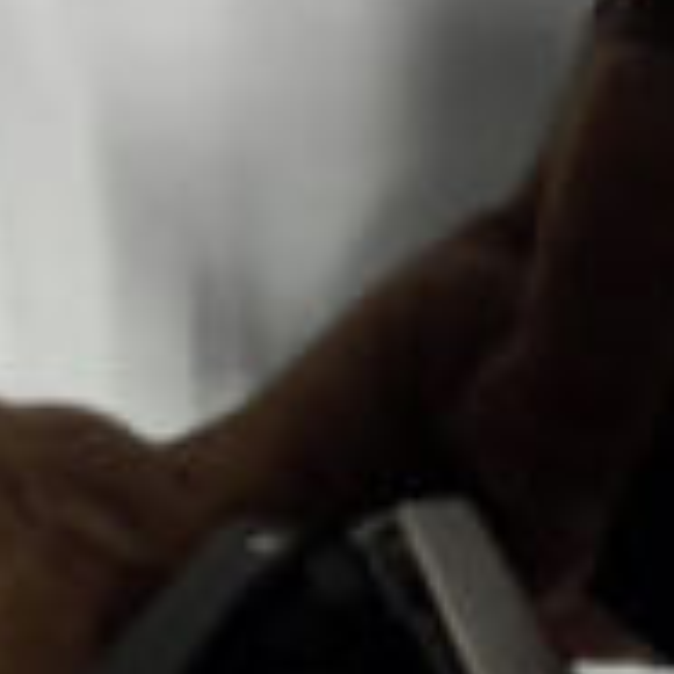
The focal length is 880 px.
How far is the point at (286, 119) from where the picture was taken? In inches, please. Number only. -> 8.7
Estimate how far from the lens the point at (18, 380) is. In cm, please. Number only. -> 25.6
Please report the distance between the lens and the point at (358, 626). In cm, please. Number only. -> 10.7
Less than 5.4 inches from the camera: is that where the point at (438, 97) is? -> No
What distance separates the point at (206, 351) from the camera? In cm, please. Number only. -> 24.7
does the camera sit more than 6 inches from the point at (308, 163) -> Yes
